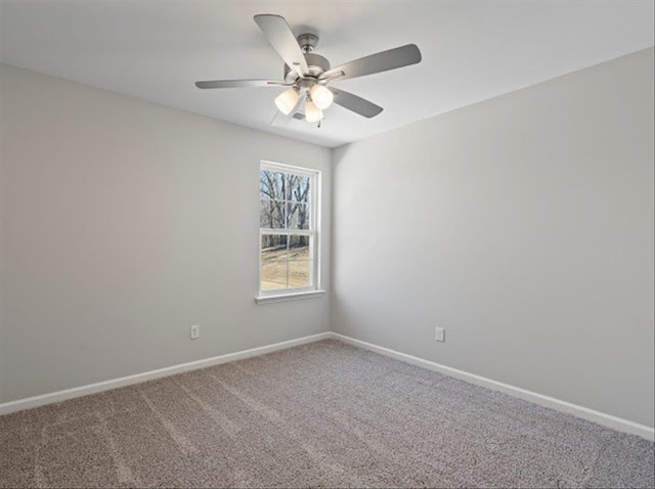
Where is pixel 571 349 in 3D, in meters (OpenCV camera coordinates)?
(1.67, 0.72, 2.45)

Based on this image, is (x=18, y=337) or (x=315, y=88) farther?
(x=18, y=337)

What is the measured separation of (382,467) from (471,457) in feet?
1.66

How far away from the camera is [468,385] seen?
2.94 meters

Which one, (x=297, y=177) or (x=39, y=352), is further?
(x=297, y=177)

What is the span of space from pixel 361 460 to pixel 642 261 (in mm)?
2036

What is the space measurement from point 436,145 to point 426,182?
0.34m

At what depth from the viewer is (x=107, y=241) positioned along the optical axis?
278 cm

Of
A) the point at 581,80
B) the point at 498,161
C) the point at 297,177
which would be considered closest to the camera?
the point at 581,80

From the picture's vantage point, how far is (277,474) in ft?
5.97

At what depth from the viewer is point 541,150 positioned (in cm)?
257

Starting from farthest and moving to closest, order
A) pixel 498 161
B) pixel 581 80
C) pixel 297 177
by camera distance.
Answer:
pixel 297 177
pixel 498 161
pixel 581 80

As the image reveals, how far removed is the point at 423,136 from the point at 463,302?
156cm

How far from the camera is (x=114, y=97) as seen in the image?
2793mm

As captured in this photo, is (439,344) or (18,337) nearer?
(18,337)

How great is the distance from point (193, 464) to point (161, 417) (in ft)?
2.03

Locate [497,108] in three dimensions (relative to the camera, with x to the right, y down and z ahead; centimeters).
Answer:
(134, -106, 281)

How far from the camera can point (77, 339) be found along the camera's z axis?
2.66m

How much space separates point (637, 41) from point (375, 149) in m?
2.17

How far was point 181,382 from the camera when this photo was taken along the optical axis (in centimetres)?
295

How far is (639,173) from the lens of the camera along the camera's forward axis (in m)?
2.17

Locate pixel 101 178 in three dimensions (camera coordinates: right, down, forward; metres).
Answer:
(-1.73, -0.51, 2.74)

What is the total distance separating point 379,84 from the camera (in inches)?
103
